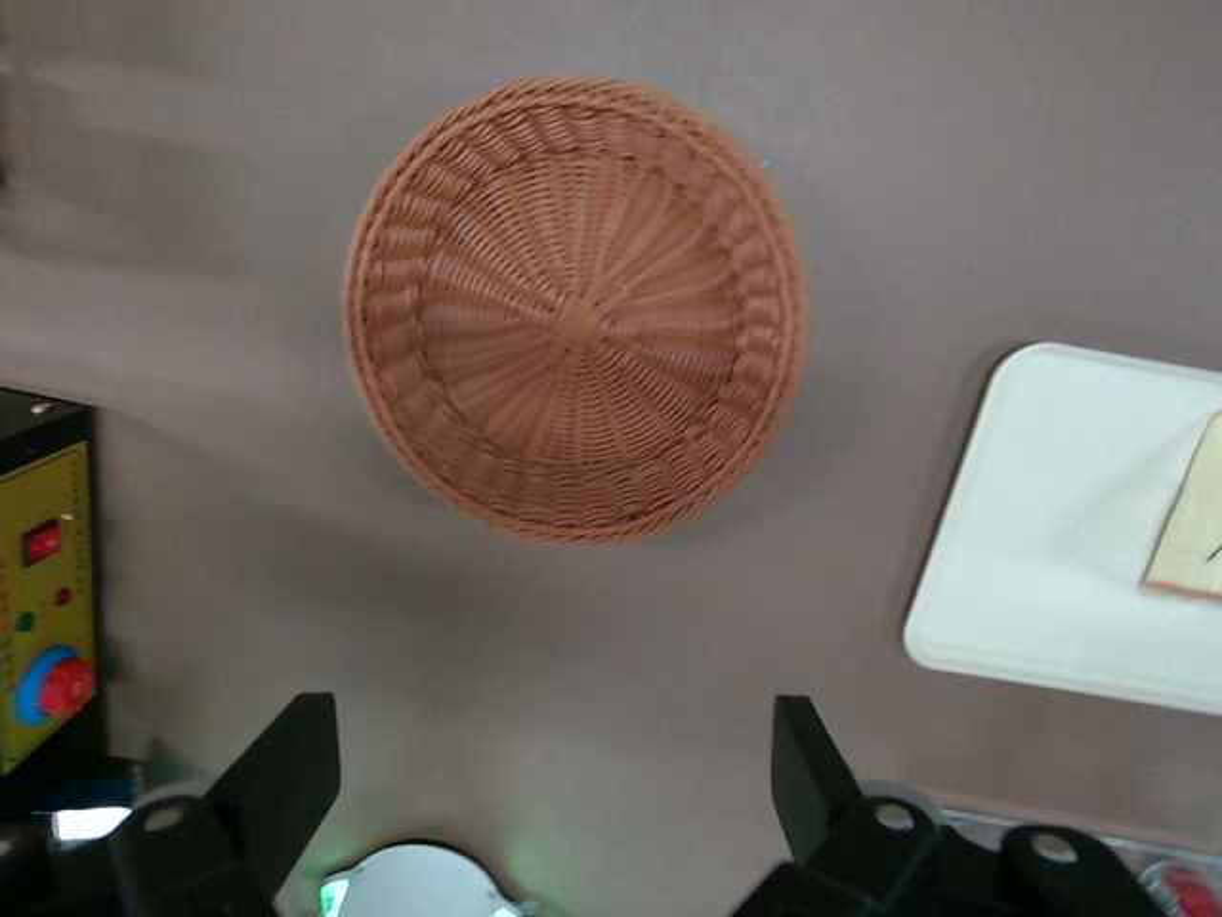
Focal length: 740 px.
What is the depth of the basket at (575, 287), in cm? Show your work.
Physical size: about 28.7 cm
Opposite edges: (576, 79), (576, 541)
Size in the image = 541 - 79 = 462 px
Distance from the camera = focal length * physical size / size in the image = 740 * 28.7 / 462 = 46.0 cm
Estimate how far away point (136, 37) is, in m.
0.468
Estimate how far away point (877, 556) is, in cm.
57.2
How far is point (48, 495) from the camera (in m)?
0.518
